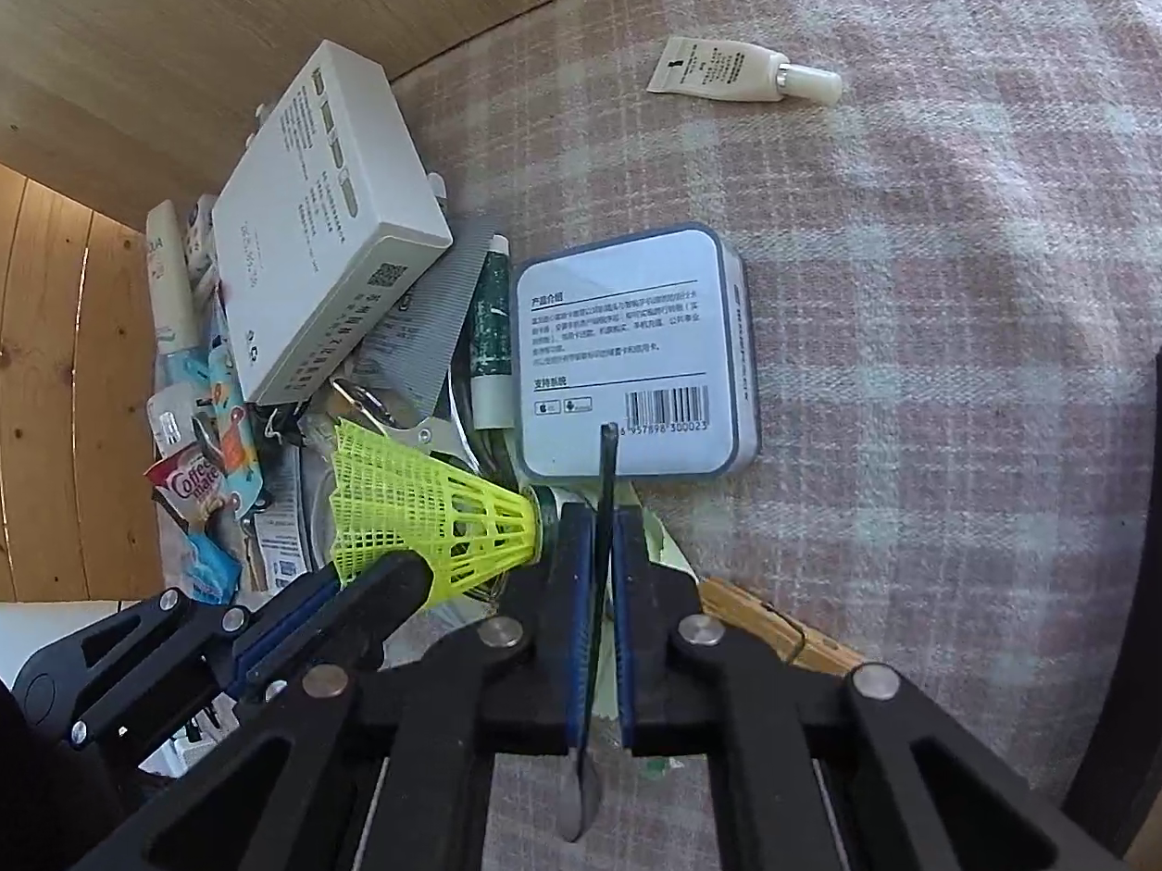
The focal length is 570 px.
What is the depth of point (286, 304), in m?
0.199
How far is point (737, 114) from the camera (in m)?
0.168
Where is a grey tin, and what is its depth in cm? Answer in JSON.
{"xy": [632, 356], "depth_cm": 15.3}
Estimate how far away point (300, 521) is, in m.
0.264
